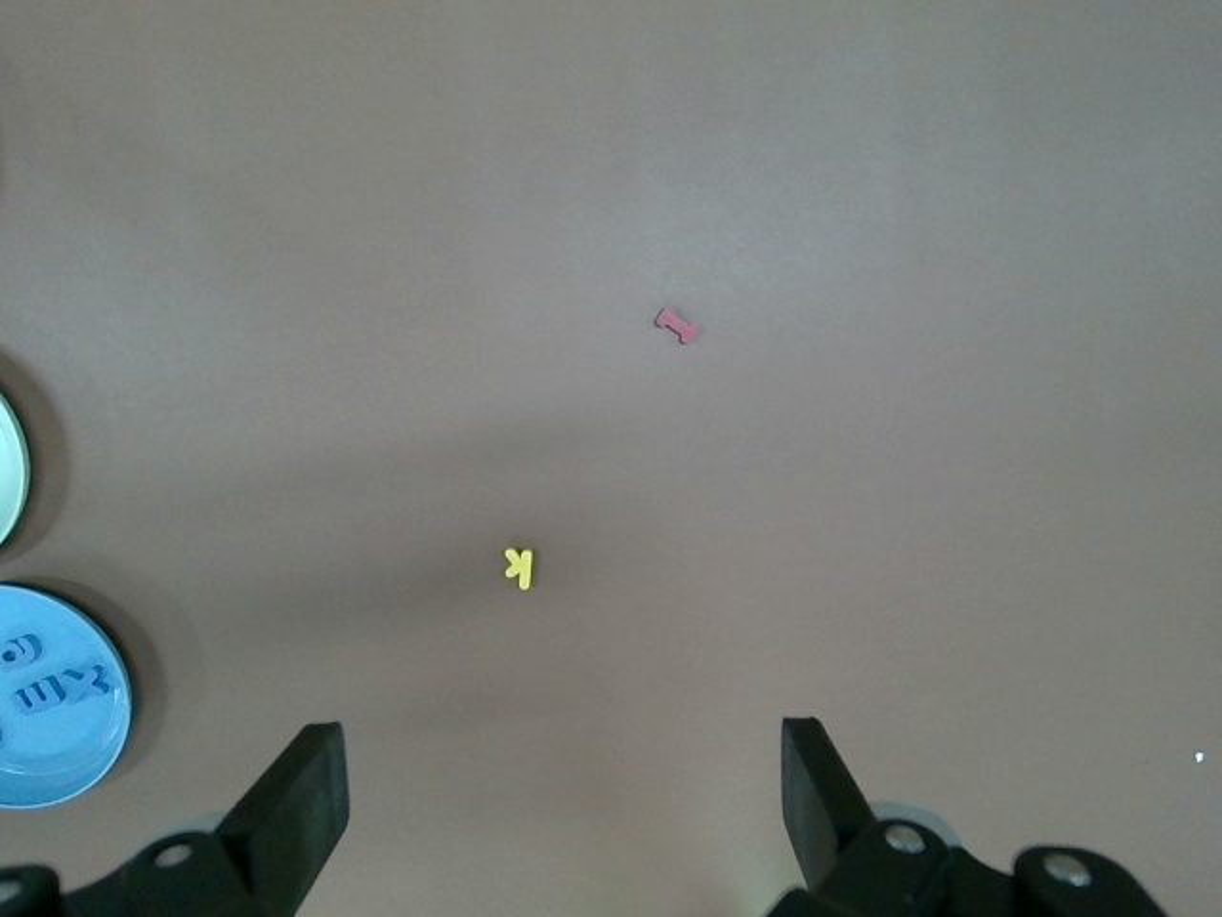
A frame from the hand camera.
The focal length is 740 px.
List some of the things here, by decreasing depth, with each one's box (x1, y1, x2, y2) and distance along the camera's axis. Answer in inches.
blue plastic lid: [0, 585, 132, 808]; 24.6 in
blue plastic lid: [0, 395, 31, 544]; 23.0 in

